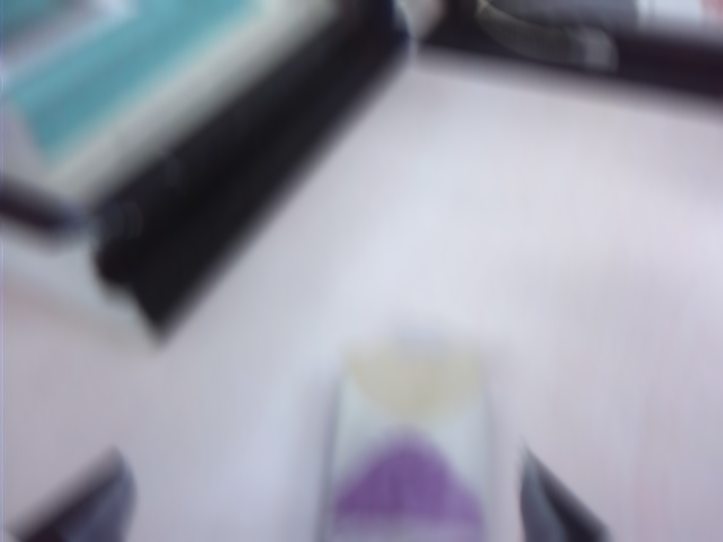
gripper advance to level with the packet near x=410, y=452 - 51 mm
